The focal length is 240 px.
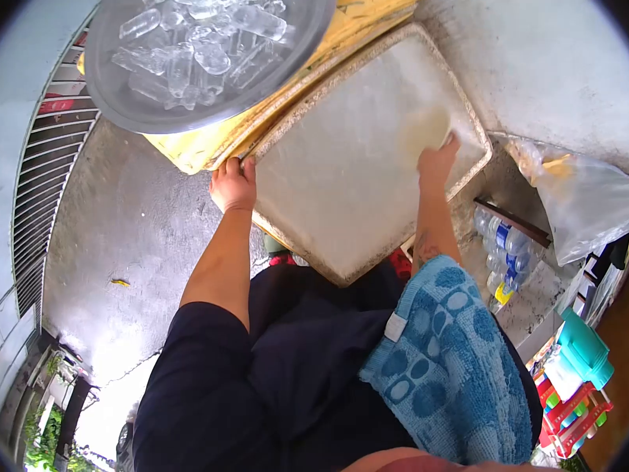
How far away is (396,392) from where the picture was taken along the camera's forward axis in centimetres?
17.0

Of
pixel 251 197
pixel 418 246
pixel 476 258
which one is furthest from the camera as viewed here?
pixel 476 258

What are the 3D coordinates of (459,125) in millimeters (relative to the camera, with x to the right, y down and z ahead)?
(385, -297, 508)

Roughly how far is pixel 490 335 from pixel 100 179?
1311 mm

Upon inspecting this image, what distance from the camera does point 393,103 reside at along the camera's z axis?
22.87 inches

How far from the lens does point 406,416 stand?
0.471ft

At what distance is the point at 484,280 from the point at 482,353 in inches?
59.79

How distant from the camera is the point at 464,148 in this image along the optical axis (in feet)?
1.68

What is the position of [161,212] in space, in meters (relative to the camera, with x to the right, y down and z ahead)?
(-0.687, -0.110, 0.923)

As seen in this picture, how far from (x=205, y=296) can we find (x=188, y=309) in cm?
2.8

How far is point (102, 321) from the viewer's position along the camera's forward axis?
121.2 centimetres

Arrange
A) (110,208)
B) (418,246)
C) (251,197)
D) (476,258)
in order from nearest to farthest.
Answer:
(418,246), (251,197), (110,208), (476,258)

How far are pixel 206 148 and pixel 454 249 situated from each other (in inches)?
16.96

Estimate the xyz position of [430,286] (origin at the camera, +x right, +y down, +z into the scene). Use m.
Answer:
(0.103, 0.044, 0.193)

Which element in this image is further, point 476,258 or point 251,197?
point 476,258

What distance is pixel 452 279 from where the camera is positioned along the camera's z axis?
7.27 inches

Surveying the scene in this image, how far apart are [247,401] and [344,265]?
0.50 m

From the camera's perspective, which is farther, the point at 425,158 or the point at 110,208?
the point at 110,208

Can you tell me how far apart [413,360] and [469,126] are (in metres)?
0.57

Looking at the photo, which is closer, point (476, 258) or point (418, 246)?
point (418, 246)

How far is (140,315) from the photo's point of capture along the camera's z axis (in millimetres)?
1216

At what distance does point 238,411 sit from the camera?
0.15 metres

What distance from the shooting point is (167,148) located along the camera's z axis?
1.034 ft
